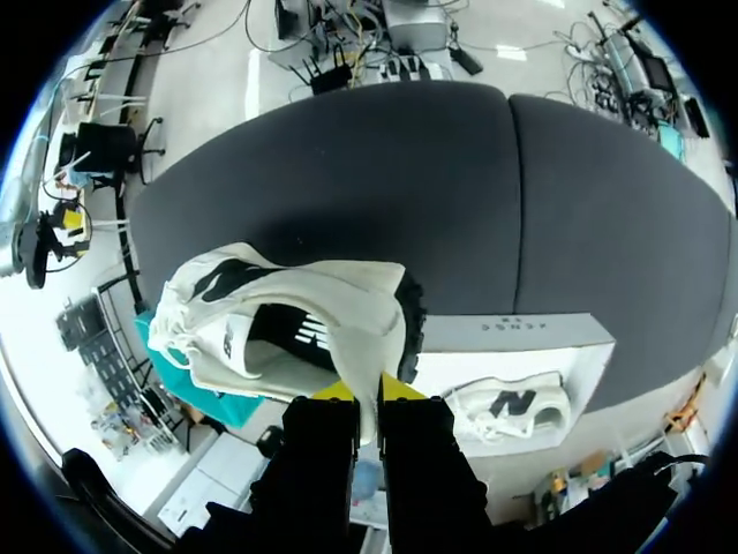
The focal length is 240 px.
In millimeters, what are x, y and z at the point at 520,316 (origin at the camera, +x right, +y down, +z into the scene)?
(259, 57, 357)

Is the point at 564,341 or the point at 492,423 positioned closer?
the point at 564,341

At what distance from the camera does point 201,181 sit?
1.433 ft

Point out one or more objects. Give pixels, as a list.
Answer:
- sneaker (290, 324)

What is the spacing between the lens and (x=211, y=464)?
77.47 inches

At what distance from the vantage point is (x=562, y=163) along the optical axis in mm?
263

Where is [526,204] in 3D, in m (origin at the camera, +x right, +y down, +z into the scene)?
(0.243, -0.122, 0.307)

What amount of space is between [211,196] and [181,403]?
3205 millimetres

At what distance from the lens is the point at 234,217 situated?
0.442 m

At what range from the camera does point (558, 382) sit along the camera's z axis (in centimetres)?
35.4

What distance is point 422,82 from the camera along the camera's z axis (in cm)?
28.0

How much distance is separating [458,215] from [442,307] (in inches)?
6.08

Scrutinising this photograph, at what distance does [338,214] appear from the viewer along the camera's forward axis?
388 mm

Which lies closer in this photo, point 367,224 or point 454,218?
point 454,218

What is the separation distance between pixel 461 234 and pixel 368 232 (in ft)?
0.486

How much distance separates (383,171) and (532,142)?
24.9 cm

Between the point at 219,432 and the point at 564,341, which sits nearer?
the point at 564,341

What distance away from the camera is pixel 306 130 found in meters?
0.350
